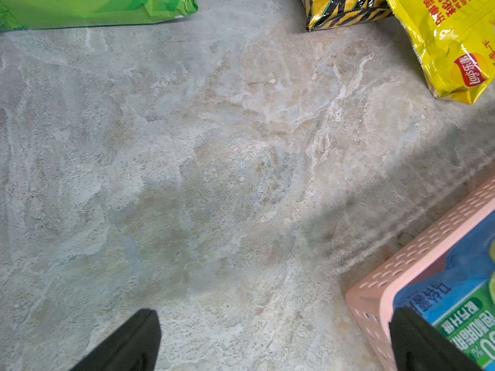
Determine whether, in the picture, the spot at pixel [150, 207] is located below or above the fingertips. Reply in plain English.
In the picture, the spot at pixel [150, 207] is above the fingertips.
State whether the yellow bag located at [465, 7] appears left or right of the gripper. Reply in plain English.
Measured against the claw, the yellow bag lies right.
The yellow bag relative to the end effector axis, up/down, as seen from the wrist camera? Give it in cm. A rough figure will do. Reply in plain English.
In the wrist view, the vertical jog that puts the tool tip in line with the yellow bag is 13 centimetres up.
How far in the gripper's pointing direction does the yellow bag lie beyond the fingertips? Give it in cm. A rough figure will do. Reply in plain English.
In the gripper's forward direction, the gap from the tips to the yellow bag measures 28 centimetres.
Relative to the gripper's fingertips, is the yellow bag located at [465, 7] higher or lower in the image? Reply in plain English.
The yellow bag located at [465, 7] is higher in the image.
